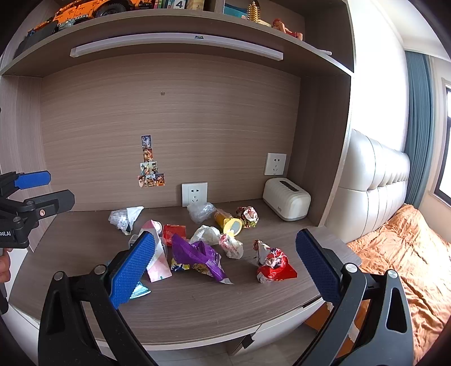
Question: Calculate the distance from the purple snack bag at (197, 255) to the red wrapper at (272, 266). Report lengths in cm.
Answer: 14.4

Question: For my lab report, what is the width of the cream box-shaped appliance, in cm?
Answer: 12.3

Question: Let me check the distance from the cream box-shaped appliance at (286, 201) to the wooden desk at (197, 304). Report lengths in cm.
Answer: 39.1

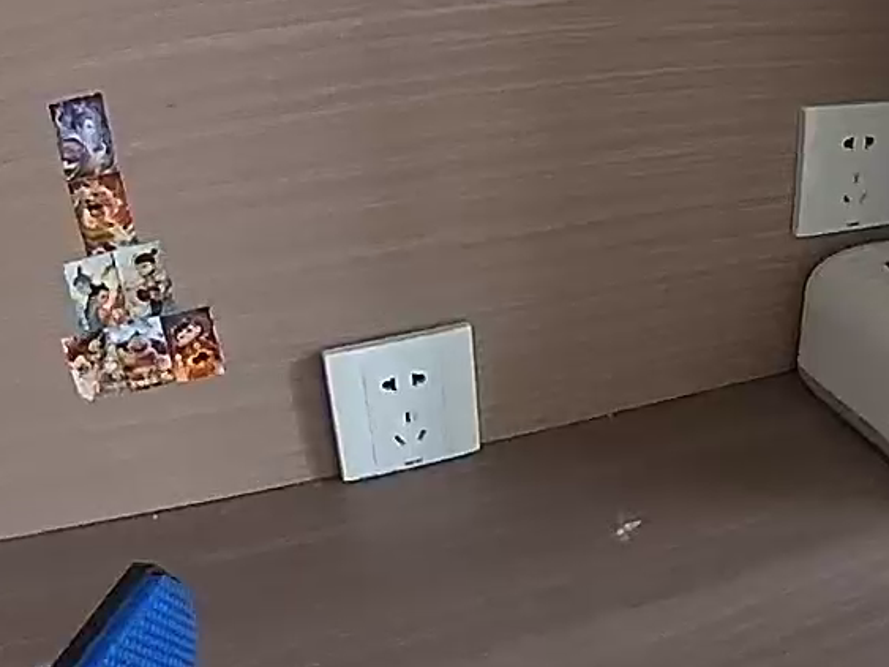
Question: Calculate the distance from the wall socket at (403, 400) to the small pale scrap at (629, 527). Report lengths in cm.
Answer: 14.5

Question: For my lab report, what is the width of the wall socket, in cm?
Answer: 8.7

